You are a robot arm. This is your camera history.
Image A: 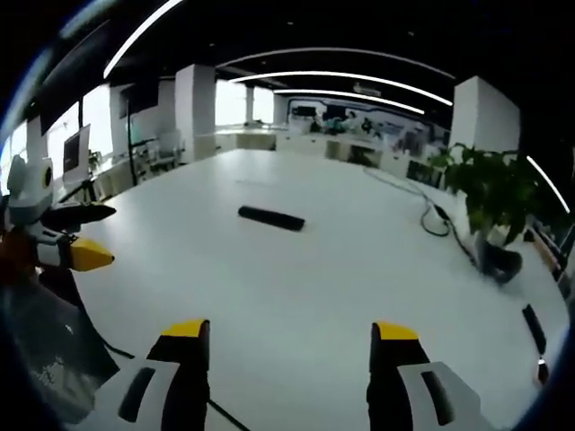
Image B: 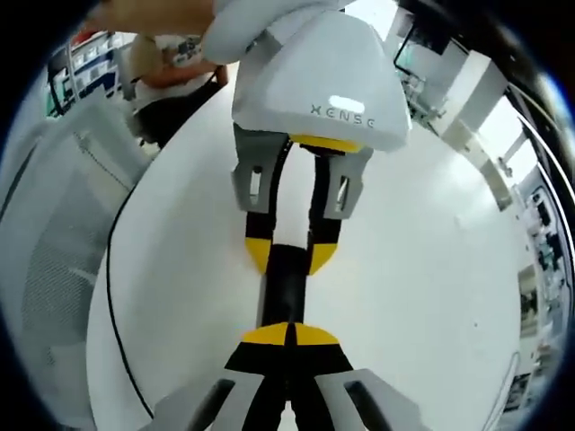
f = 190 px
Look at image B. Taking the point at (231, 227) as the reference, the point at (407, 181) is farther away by 0.101 m.
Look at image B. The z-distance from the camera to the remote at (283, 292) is 0.164 m.
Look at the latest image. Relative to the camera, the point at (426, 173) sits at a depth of 0.339 m.
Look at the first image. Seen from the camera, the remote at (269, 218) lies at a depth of 0.399 m.
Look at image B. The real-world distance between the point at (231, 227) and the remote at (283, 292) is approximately 0.090 m.
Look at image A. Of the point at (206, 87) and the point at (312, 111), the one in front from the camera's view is the point at (206, 87).
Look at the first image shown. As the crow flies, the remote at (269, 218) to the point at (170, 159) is 3.013 m.
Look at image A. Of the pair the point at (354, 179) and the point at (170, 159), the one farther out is the point at (170, 159).
